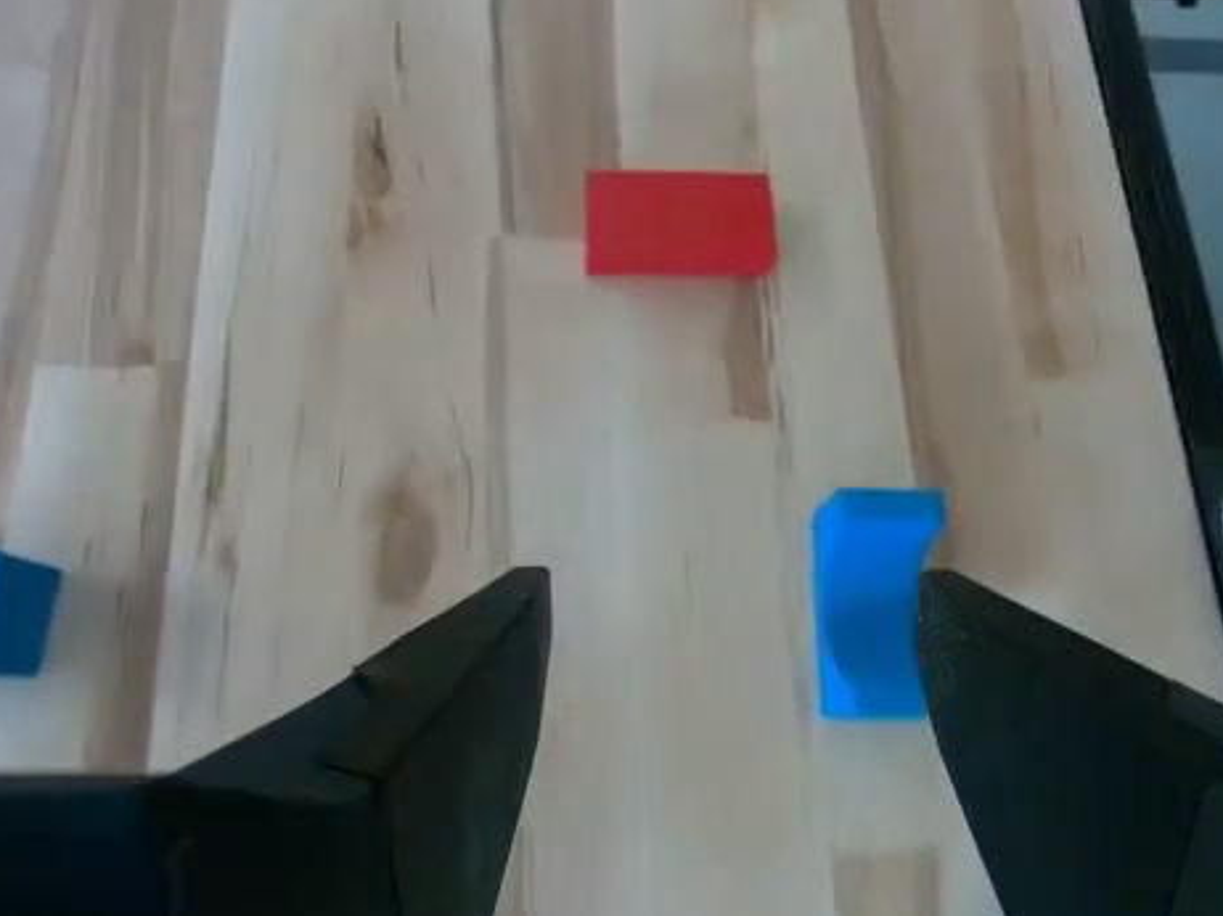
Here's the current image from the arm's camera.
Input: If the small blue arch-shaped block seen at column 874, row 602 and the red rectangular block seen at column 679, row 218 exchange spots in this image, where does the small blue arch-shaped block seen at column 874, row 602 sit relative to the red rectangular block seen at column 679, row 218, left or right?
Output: left
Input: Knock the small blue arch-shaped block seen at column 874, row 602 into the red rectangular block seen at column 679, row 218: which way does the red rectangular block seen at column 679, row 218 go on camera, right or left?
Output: left
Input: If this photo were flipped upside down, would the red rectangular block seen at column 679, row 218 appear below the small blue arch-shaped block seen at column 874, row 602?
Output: yes
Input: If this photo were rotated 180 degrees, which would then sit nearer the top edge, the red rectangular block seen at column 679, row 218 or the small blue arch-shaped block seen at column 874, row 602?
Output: the small blue arch-shaped block
